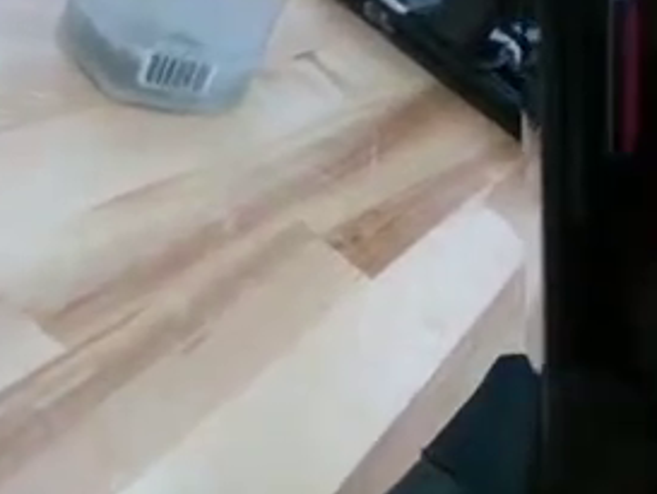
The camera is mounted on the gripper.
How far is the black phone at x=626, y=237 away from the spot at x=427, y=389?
Approx. 26.6 centimetres.
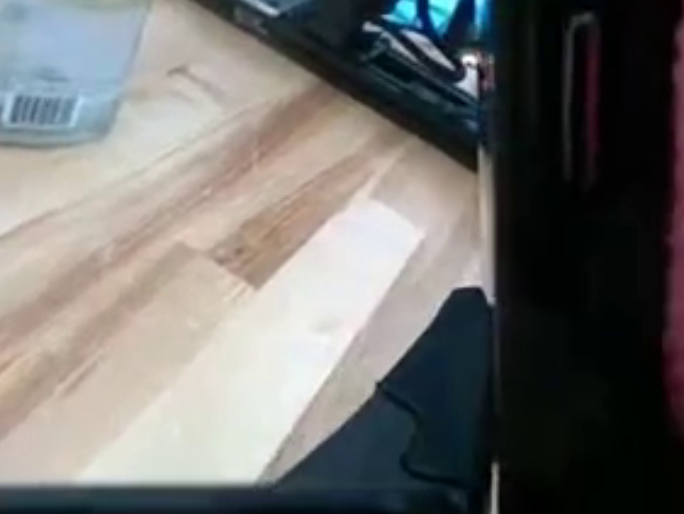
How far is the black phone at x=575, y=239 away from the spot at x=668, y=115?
Approx. 1.3 centimetres.
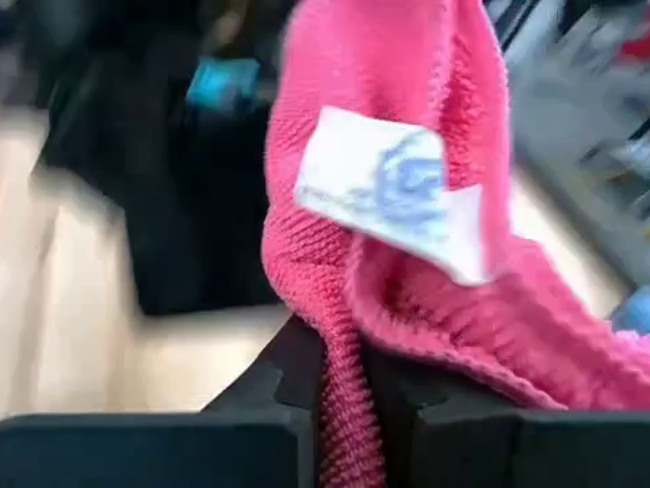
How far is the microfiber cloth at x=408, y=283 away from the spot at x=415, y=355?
Approx. 1.7 centimetres.
